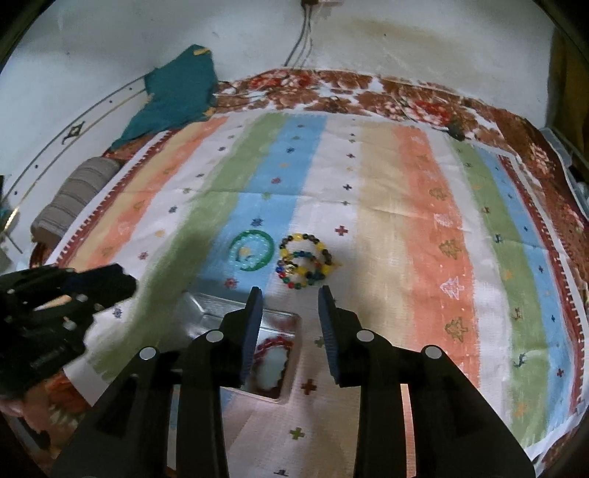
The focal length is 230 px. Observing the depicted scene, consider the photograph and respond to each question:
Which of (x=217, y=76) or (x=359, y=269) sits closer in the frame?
(x=359, y=269)

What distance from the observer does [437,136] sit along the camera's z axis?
1.746 feet

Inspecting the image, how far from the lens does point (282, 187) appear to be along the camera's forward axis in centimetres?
42.5

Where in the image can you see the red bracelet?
(274, 343)

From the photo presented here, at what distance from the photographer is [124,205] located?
452 millimetres

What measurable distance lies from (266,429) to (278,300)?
16.7 cm

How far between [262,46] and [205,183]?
76.9 centimetres

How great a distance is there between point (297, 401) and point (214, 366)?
197mm

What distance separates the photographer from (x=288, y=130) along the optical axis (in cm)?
57.0

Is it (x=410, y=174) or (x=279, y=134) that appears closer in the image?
(x=410, y=174)

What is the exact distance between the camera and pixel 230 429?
17.5cm

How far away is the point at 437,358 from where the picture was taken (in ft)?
0.200

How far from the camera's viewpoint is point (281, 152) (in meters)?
0.505

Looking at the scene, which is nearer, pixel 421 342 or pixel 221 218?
pixel 421 342

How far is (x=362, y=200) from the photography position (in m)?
0.383

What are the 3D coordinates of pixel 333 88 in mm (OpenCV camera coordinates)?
(153, -589, 724)

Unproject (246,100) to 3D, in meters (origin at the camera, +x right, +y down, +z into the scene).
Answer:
(-0.185, -0.542, 0.745)

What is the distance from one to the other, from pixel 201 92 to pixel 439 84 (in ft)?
3.284
